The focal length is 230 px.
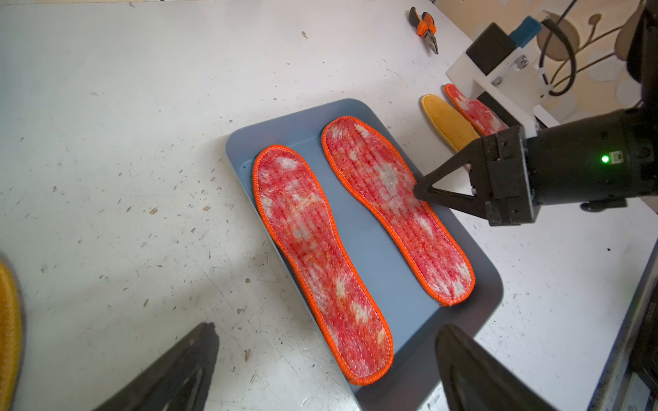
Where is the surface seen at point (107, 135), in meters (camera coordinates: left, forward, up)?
(0.229, 0.236, 0.067)

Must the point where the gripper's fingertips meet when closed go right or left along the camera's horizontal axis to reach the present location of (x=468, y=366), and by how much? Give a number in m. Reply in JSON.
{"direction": "right", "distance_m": 0.045}

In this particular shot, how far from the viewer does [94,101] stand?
250 mm

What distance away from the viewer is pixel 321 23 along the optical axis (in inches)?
16.93

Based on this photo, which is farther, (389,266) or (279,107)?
(279,107)

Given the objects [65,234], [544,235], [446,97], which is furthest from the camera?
[446,97]

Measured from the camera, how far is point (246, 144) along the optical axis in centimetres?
24.8

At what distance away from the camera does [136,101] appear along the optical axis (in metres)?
0.262

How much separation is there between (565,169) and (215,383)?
0.972 ft

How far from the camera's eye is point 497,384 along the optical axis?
6.3 centimetres

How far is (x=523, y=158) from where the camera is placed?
0.562ft

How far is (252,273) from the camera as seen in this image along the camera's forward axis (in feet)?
0.696

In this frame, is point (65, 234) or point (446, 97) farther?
point (446, 97)

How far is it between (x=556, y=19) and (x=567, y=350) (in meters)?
0.624

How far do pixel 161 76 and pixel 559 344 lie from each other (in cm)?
55.7

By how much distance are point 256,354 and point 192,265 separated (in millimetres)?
91

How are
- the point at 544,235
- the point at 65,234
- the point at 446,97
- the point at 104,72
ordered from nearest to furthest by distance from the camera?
1. the point at 65,234
2. the point at 104,72
3. the point at 544,235
4. the point at 446,97

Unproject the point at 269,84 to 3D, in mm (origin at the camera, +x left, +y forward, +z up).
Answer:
(83, 326, 159)

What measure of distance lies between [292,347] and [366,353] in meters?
0.063

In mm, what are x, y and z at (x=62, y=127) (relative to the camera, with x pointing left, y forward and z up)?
(266, 229, 72)

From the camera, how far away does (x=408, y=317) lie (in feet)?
0.751

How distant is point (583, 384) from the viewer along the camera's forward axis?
0.803 feet

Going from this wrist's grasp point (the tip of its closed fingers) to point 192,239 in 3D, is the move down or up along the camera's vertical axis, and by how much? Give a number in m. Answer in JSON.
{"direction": "up", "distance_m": 0.020}

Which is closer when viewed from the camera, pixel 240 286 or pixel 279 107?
pixel 240 286

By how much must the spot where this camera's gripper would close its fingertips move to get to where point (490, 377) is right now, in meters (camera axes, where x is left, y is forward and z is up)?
(-0.046, -0.030, 0.004)

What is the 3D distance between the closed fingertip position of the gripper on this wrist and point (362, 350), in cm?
12.4

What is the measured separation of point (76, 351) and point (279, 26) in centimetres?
45.8
